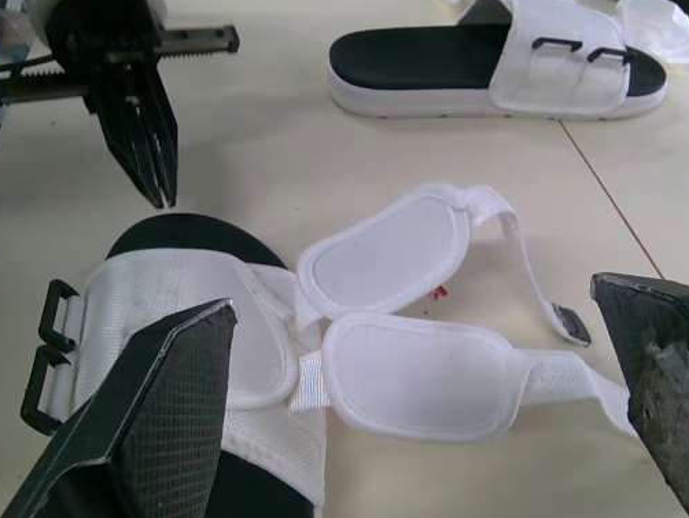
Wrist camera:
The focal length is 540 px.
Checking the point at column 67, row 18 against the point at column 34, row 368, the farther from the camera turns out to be the point at column 67, row 18.
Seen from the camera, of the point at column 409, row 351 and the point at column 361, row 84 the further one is the point at column 361, row 84.
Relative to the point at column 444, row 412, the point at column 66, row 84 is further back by 2.5 inches.
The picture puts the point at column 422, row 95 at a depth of 13.9 inches.
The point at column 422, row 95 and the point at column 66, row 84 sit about 8.2 inches from each other.
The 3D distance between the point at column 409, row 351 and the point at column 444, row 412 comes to 1.1 inches.
